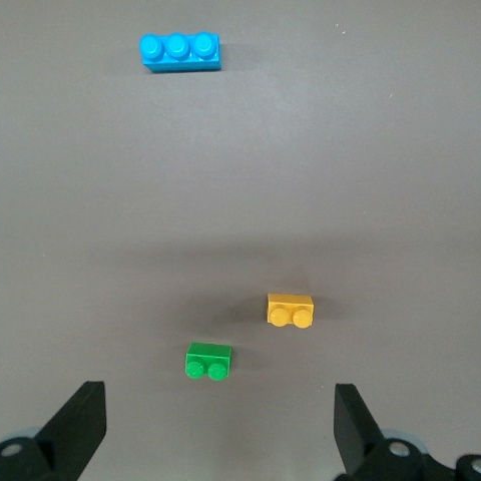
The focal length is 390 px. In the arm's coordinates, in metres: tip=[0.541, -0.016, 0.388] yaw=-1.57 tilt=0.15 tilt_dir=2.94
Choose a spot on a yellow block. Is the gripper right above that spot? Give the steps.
Yellow block: pixel (287, 308)
Spot straight below the gripper: (247, 223)
Gap right in the image ≈ 0.053 m
Gap up in the image ≈ -0.110 m
Image right, in the arm's axes = (cos(yaw), sin(yaw)) = (cos(-1.57), sin(-1.57)) = (0.001, -1.000)
Image up, in the arm's axes = (-sin(yaw), cos(yaw)) = (1.000, 0.001)
Move = gap right × image right + gap up × image up = 0.053 × (0.001, -1.000) + (-0.110) × (1.000, 0.001) = (-0.110, -0.053) m
Goal = tip + move = (0.541, -0.016) + (-0.110, -0.053) = (0.431, -0.069) m
Length of the move = √((-0.110)² + (-0.053)²) = 0.122 m
Lined up (within 0.02 m)? 0.122 ≥ 0.02, so no
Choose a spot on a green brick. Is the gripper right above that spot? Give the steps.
Green brick: pixel (208, 360)
Spot straight below the gripper: (247, 223)
Gap right in the image ≈ -0.057 m
Gap up in the image ≈ -0.187 m
Image right, in the arm's axes = (cos(yaw), sin(yaw)) = (cos(-1.57), sin(-1.57)) = (0.001, -1.000)
Image up, in the arm's axes = (-sin(yaw), cos(yaw)) = (1.000, 0.001)
Move = gap right × image right + gap up × image up = -0.057 × (0.001, -1.000) + (-0.187) × (1.000, 0.001) = (-0.187, 0.057) m
Goal = tip + move = (0.541, -0.016) + (-0.187, 0.057) = (0.354, 0.041) m
Length of the move = √((-0.187)² + 0.057²) = 0.195 m
Lined up (within 0.02 m)? 0.195 ≥ 0.02, so no
